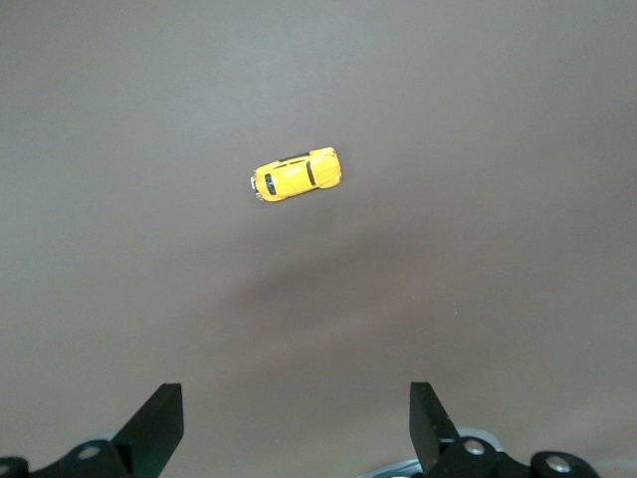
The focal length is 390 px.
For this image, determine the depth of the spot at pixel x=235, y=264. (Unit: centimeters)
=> 51.3 centimeters
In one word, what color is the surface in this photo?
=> Gray
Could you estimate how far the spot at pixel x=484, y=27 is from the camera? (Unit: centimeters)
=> 45.3 centimeters
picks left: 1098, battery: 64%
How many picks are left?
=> 1098 picks
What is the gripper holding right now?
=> Nothing, it's empty
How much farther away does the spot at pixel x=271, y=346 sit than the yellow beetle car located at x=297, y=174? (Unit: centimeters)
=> 9.3 centimeters
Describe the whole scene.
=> A small yellow toy car sits on a plain gray surface with soft shadows across it. Two dark gripper fingers reach in from the bottom edge, spread apart. Nothing else is on the surface.
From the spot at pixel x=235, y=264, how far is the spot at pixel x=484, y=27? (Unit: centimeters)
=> 42.3 centimeters
